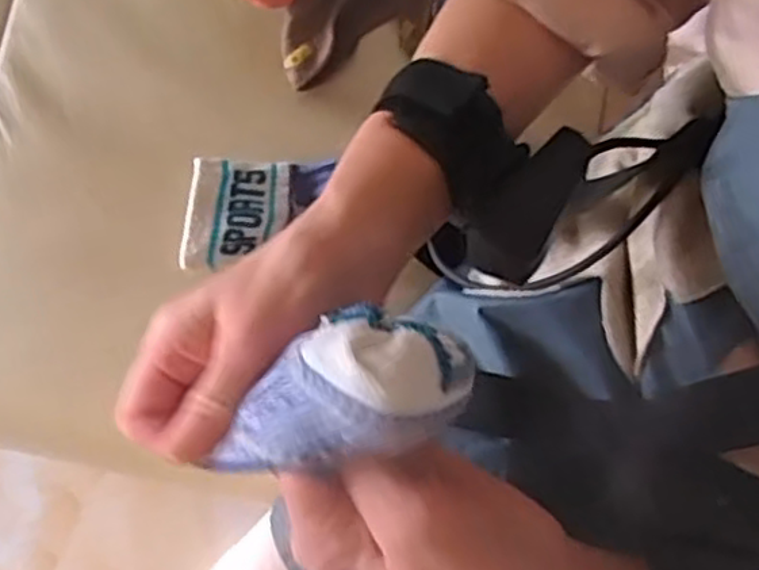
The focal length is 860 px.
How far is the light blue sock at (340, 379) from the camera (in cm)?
28.3
